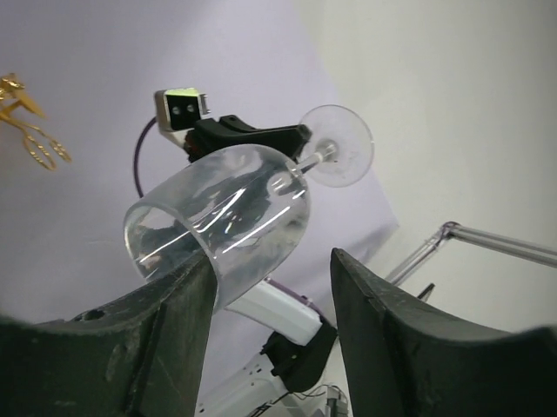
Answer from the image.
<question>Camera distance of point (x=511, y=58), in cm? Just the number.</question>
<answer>112</answer>
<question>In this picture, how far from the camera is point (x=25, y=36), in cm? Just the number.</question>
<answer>62</answer>
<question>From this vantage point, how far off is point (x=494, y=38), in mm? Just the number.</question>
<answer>1078</answer>
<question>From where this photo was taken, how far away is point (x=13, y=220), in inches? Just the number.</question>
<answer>26</answer>
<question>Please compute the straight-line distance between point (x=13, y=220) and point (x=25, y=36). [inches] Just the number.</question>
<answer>13</answer>
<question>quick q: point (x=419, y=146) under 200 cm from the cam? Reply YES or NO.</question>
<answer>YES</answer>
